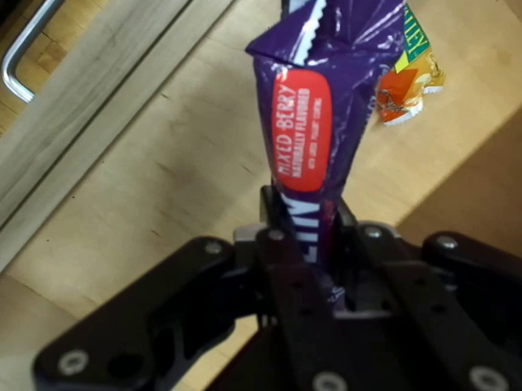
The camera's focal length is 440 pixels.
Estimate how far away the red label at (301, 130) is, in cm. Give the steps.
True size: about 1.6 cm
Edge pixels: (272, 130), (330, 130)
Apparent size = 330 - 272 = 58 px
Distance from the camera = focal length * true size / apparent size = 440 * 1.6 / 58 = 12.1 cm
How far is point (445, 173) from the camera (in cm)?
30.5
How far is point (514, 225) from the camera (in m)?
0.324
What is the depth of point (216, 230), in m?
0.303
